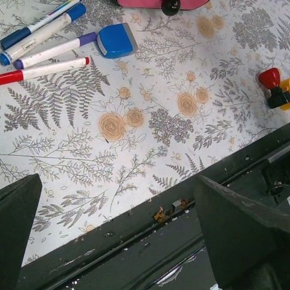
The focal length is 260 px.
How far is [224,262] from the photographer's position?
4.25 inches

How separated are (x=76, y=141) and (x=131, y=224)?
0.455 feet

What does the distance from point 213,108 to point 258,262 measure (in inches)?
16.22

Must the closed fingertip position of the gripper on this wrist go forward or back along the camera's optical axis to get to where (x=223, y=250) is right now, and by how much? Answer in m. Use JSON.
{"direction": "back", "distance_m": 0.039}

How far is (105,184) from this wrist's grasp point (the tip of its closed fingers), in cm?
19.7

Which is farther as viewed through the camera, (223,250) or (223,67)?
(223,67)

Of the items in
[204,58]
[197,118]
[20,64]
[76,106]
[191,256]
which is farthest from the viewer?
[204,58]

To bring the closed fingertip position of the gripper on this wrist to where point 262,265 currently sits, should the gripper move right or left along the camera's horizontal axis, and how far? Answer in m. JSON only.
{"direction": "right", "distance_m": 0.052}

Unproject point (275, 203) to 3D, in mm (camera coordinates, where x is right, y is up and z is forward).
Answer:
(240, -108, 503)

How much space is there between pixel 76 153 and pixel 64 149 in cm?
1.7

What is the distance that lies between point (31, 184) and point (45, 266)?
0.684 feet

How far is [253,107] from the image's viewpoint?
53.1 centimetres

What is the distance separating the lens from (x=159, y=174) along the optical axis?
0.387 meters

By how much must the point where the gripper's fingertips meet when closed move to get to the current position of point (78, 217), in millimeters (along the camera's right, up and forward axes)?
(-65, -69, 163)

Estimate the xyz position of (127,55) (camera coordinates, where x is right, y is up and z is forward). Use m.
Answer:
(-0.028, 0.136, 0.393)

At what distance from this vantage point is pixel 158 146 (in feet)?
1.294

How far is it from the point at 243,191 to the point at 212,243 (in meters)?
0.376

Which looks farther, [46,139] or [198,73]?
[198,73]

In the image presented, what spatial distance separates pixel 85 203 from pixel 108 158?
0.067 m

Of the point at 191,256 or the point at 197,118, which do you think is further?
the point at 197,118

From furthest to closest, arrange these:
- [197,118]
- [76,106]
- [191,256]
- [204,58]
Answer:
[204,58], [197,118], [191,256], [76,106]

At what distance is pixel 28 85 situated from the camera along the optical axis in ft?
1.014

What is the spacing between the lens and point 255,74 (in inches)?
21.91

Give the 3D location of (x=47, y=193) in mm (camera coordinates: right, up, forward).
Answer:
(-116, -57, 298)

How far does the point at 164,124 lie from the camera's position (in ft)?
1.341

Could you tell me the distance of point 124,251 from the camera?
33.6 centimetres

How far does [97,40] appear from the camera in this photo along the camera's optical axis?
36.2 centimetres
